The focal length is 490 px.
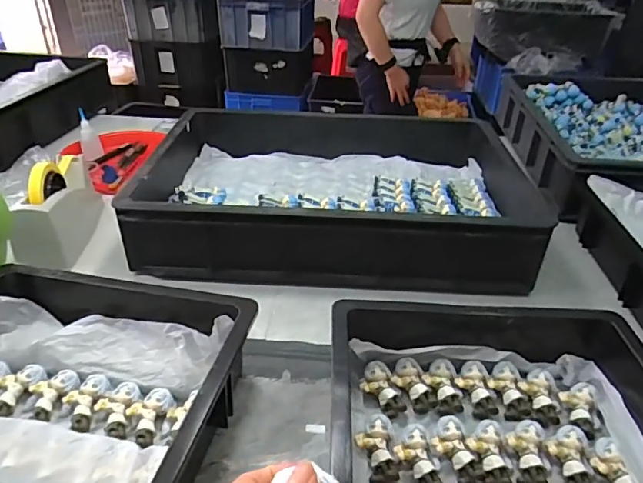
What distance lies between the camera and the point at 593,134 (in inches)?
37.46

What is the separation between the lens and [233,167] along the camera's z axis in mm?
909

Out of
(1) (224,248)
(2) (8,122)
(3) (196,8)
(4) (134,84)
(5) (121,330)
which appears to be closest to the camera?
(5) (121,330)

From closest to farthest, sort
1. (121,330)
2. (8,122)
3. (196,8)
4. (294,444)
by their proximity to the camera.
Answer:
1. (294,444)
2. (121,330)
3. (8,122)
4. (196,8)

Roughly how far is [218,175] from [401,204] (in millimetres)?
339

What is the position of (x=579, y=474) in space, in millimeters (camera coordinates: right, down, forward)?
(231, 209, 436)

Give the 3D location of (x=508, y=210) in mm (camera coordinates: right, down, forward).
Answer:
(283, -47, 737)

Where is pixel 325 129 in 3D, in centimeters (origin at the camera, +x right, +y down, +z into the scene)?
(0.8, -21.3, 92.9)

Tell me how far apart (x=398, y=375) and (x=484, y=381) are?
0.09 meters

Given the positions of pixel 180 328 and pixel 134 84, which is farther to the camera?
pixel 134 84

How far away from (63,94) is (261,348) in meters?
0.82

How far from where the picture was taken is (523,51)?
1.78 meters

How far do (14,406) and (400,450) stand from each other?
377 millimetres

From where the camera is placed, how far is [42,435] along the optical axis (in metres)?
0.43

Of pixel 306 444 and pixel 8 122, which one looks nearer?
pixel 306 444

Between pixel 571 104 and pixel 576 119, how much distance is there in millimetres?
94

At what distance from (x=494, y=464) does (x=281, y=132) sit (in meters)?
0.69

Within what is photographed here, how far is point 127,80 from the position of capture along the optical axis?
2.49m

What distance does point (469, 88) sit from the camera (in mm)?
2338

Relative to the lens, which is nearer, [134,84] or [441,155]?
[441,155]

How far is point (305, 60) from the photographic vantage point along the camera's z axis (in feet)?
7.64

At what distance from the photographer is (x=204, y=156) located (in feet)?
3.09

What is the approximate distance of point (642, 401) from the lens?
1.610 ft
